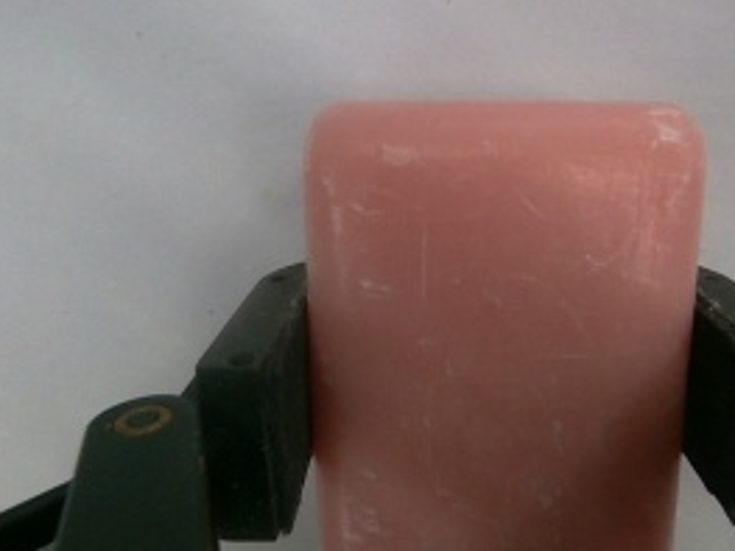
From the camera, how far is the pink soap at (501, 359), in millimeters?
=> 75 millimeters
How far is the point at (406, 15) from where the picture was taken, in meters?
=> 0.096 meters
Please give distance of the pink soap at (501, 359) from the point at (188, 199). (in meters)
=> 0.061 meters
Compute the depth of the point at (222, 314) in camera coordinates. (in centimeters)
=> 11.0 centimeters
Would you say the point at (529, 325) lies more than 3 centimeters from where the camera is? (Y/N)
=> Y
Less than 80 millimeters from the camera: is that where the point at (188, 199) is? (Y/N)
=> N
